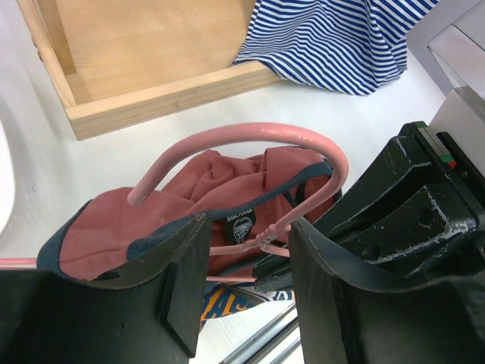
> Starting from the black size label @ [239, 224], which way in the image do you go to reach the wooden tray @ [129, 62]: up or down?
Up.
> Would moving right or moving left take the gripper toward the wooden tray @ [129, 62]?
Left.
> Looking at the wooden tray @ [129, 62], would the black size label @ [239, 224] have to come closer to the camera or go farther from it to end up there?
Farther.
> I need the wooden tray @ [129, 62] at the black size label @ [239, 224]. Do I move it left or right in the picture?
Right.
